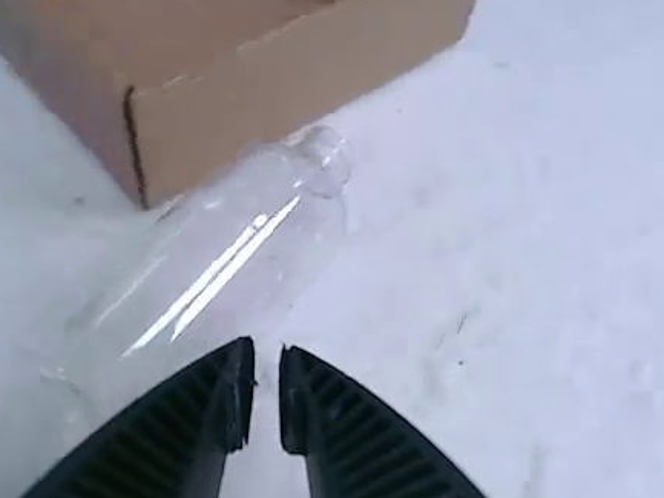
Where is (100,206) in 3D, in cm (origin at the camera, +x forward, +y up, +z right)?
(21.9, 1.4, -7.4)

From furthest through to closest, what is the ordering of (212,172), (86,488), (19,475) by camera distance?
(212,172) → (19,475) → (86,488)

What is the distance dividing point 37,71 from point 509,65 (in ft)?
0.58

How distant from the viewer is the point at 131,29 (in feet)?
0.89

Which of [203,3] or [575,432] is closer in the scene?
[575,432]

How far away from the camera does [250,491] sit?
6.80 inches

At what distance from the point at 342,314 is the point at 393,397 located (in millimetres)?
29

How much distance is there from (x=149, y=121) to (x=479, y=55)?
0.15 m

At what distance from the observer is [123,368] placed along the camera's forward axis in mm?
186

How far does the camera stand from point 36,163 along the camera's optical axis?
0.741 ft

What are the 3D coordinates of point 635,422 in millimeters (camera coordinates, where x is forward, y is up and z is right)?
(197, -49, 85)

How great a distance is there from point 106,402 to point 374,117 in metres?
0.14

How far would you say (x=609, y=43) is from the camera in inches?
11.70

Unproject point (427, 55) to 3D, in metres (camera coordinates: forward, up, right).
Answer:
(0.273, 0.074, 0.036)

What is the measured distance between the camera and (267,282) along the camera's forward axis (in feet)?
0.68

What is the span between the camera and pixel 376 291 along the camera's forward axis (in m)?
0.21

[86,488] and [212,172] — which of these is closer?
[86,488]

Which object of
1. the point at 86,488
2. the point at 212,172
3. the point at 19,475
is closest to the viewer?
the point at 86,488

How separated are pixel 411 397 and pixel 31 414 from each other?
10.2 centimetres

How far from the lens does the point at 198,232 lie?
0.21m

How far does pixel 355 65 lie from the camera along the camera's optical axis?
0.802 ft

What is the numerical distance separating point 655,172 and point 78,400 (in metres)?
0.21

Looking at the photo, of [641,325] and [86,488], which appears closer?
[86,488]
